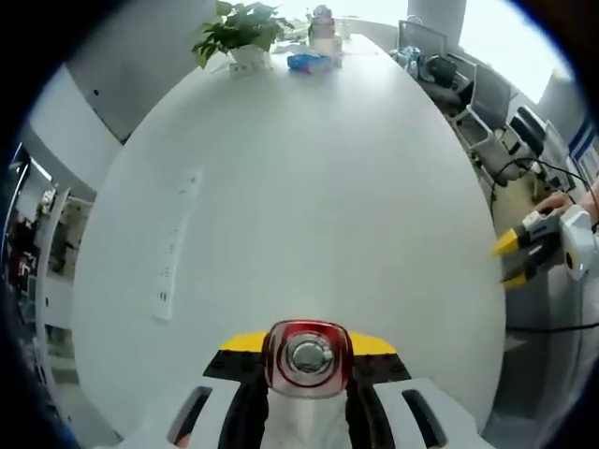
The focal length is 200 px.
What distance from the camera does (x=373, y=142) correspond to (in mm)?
327

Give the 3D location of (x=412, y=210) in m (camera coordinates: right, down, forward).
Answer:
(0.160, -0.051, 0.275)

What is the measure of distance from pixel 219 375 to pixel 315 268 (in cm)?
20.4

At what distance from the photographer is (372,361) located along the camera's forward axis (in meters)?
0.071

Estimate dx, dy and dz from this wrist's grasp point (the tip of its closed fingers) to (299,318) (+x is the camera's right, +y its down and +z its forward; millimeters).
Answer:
(-10, 43, 112)

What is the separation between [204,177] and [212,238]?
142 millimetres

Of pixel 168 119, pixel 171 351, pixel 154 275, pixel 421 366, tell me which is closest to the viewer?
pixel 421 366

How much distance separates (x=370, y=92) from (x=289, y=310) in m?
0.549

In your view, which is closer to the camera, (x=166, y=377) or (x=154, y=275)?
(x=166, y=377)

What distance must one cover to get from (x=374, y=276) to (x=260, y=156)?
0.930 ft

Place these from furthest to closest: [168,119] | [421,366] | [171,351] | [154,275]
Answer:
[168,119], [154,275], [171,351], [421,366]

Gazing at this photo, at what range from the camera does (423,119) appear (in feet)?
1.152

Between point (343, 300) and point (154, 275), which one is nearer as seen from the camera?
point (343, 300)

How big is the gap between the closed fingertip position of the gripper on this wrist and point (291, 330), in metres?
0.028

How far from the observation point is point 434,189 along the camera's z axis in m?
0.285

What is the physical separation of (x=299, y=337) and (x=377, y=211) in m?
0.234

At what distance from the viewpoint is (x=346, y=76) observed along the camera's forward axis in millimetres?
439

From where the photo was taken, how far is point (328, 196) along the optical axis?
293 millimetres

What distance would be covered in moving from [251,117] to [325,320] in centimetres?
45.4

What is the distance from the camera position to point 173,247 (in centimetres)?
28.8

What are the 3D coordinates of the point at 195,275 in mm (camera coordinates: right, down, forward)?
(-176, 49, 269)

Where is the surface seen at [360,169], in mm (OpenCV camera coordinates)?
(87, -124, 306)

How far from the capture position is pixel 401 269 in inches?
9.76

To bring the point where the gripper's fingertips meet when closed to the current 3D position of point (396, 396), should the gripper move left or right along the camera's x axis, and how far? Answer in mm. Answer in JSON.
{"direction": "right", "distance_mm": 32}

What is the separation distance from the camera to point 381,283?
0.244 metres

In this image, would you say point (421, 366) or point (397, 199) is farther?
point (397, 199)

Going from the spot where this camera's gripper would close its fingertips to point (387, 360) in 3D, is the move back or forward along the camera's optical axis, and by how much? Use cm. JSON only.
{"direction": "back", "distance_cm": 5.5}
